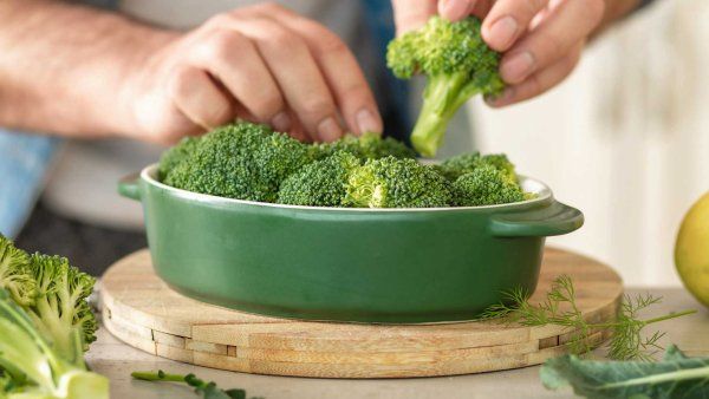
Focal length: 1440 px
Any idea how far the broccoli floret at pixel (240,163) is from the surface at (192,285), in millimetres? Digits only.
74
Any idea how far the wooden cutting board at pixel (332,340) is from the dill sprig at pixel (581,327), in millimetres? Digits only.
139
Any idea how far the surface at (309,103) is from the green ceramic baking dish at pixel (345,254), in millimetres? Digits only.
198
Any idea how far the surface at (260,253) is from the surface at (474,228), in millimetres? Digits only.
115
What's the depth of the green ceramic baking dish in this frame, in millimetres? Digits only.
752
